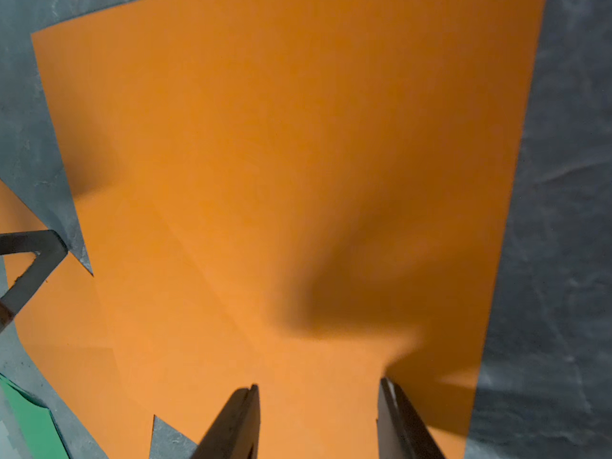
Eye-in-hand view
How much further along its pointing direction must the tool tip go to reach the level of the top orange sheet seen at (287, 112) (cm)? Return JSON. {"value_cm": 3}
